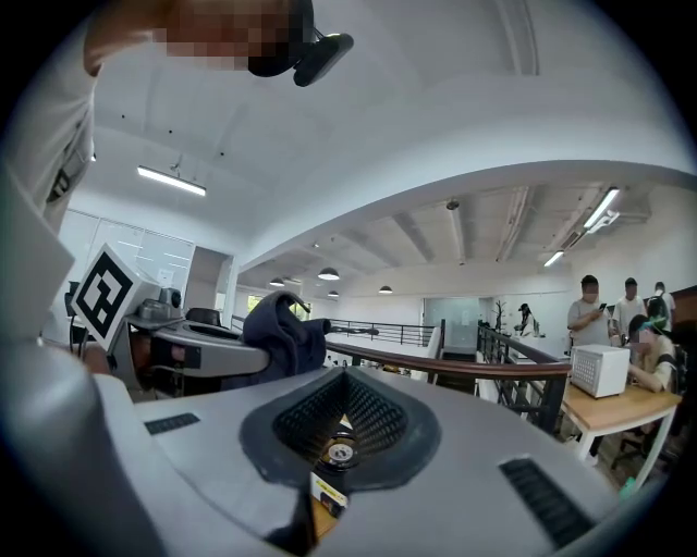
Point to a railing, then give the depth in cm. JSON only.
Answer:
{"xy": [467, 366], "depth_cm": 70.6}

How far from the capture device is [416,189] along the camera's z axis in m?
1.048

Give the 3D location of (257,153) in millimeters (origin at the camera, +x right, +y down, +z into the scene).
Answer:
(-1513, -2228, 2126)

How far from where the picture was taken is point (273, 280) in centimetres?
554.5

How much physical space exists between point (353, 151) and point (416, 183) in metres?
1.118

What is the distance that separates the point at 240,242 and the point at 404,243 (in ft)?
15.117

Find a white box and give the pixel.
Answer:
(600,370)

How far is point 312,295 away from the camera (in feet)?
23.015

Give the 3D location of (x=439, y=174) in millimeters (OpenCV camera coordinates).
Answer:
(643, -782, 935)

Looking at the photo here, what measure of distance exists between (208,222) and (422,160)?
4.007 m

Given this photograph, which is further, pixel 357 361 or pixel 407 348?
pixel 407 348

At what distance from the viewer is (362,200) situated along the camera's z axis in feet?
4.424

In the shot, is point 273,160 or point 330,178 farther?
point 273,160

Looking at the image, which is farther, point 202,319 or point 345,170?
point 345,170

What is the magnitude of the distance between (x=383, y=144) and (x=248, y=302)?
652.8 centimetres

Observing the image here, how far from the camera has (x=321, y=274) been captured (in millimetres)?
3818

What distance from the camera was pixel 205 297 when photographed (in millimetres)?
3897

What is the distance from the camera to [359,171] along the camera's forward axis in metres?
1.471

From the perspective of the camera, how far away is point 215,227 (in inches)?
114.89

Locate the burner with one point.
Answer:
(340,450)
